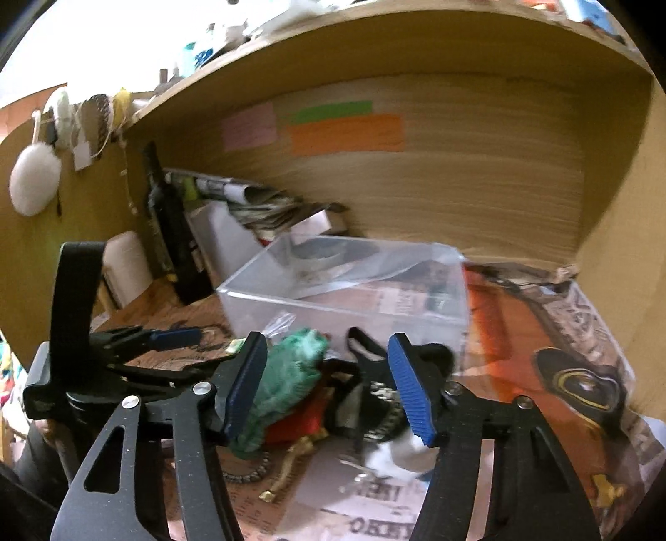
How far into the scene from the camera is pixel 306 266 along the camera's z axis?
0.413m

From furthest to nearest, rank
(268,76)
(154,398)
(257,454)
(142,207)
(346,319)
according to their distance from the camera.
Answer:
(142,207)
(268,76)
(346,319)
(257,454)
(154,398)

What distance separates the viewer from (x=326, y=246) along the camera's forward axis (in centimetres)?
38.1

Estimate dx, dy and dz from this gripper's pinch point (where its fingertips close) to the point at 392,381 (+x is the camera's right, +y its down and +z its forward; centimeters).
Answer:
(3.3, 1.8, -0.6)

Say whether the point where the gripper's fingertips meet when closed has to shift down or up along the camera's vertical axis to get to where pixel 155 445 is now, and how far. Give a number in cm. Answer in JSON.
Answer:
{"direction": "down", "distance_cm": 1.7}

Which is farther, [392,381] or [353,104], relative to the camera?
[353,104]

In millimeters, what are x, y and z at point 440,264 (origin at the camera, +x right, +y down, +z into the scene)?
(159, -17, 334)

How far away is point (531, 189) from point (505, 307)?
0.622ft

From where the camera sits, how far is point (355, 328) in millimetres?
195

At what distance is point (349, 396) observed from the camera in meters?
0.182

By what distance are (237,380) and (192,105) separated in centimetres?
43.9

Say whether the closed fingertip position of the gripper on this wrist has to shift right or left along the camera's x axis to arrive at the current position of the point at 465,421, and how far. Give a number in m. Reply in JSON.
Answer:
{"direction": "right", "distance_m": 0.039}

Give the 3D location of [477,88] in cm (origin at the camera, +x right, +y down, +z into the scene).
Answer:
(22.2, -27.5, 25.1)

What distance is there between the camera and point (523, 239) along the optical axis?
0.327m

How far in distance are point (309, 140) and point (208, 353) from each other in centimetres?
37.9

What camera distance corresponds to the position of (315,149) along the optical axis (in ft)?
1.371

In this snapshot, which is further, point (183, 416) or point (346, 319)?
point (346, 319)

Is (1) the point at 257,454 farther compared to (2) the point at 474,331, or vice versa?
(2) the point at 474,331

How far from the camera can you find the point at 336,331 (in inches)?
9.44

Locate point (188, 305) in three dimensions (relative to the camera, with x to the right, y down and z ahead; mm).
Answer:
(-232, 50, 388)

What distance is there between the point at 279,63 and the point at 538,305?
1.537ft

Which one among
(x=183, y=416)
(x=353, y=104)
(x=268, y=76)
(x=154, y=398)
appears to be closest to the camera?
(x=183, y=416)

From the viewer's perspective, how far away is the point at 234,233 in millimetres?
402

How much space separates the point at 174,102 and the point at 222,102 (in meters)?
0.103

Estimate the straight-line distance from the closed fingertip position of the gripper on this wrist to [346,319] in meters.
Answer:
0.098

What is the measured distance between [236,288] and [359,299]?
166 mm

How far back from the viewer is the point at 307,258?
0.409 m
